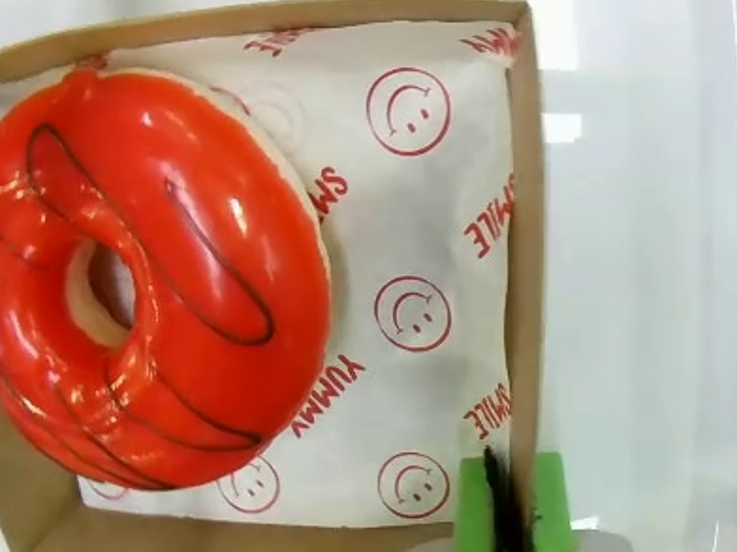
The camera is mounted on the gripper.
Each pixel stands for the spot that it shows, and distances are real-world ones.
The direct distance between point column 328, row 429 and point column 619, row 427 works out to 2.7 inches.
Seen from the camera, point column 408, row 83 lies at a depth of 5.2 inches.
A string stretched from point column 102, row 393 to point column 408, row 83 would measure 3.4 inches.
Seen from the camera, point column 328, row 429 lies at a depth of 6.3 inches.
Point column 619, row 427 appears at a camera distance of 5.7 inches.
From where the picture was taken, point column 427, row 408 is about 6.0 inches away.
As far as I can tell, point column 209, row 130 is 4.7 inches from the camera.
